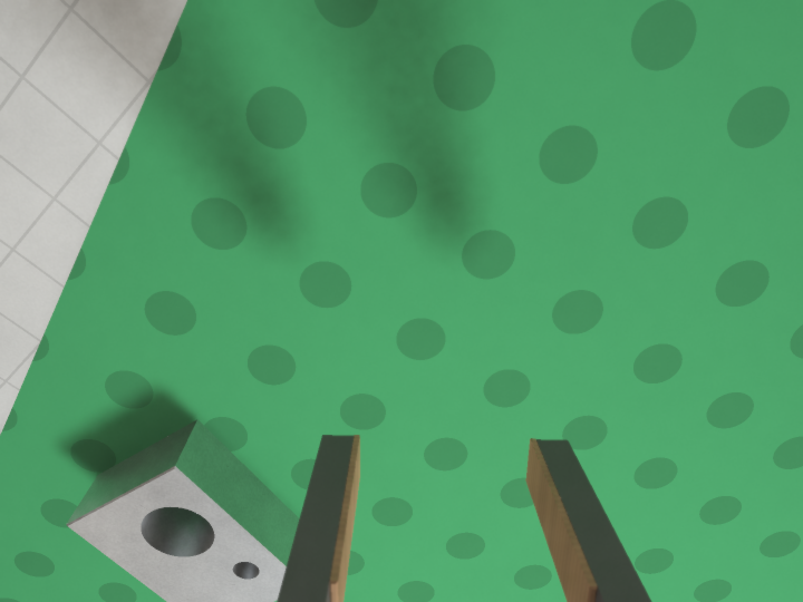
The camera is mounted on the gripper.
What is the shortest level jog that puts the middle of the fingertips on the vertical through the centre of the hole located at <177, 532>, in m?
0.099
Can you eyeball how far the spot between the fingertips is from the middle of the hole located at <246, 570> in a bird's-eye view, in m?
0.098
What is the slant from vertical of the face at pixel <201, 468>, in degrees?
0
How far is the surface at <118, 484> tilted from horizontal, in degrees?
90
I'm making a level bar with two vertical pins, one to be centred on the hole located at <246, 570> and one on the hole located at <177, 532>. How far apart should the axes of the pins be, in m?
0.027
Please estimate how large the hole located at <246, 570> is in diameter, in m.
0.009
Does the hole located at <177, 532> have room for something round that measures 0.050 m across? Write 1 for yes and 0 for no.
0
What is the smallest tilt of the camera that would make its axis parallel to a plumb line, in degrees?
28
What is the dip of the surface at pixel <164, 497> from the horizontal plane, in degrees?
0
